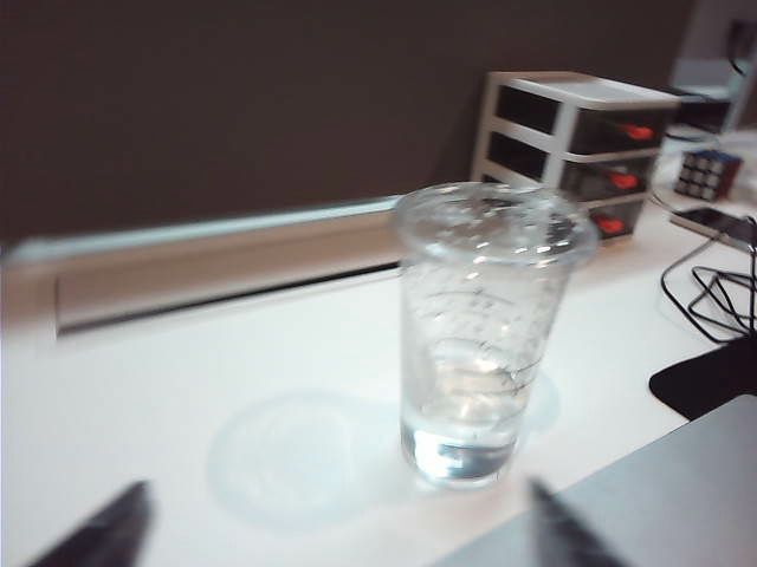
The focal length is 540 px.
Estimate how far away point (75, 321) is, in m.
0.408
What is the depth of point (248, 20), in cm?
47.2
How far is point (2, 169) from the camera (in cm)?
44.2
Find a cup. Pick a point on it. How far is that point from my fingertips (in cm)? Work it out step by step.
Where the fingertips would meet: pixel (336, 499), depth ~ 9.5 cm
Cup: pixel (487, 332), depth ~ 23.6 cm
Forward = object depth - fingertip depth = 23.6 - 9.5 = 14.1 cm
Right of the fingertips ~ 5.3 cm
Down from the fingertips ~ -1.7 cm
Straight-line distance = sqrt(forward**2 + right**2 + down**2) = sqrt(14.1**2 + 5.3**2 + (-1.7)**2) = 15.2 cm
